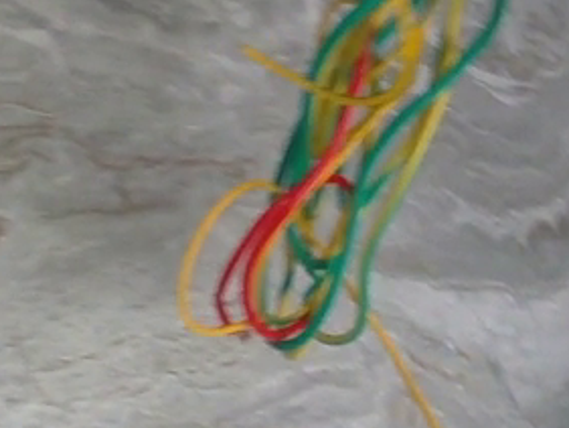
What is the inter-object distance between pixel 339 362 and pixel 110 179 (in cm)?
11.0

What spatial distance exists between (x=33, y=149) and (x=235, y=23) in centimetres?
11.1

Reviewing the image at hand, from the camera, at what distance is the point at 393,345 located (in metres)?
0.322

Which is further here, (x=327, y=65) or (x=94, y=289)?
(x=94, y=289)

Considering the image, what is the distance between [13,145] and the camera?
24.0 centimetres

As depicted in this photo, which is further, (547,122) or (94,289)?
(547,122)

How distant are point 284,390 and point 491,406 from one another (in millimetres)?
116

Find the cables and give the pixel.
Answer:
[298, 272]

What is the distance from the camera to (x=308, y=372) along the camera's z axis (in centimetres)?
28.9

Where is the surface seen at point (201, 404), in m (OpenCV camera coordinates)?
(-0.027, 0.061, 0.256)

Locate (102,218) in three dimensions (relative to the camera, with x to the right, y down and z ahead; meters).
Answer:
(-0.059, 0.001, 0.252)

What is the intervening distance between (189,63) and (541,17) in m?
0.282

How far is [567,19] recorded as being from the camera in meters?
0.514

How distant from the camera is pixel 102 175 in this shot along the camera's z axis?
0.257m

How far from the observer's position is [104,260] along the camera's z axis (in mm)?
248

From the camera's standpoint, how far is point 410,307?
0.335 meters

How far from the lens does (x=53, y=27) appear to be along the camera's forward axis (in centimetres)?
26.2
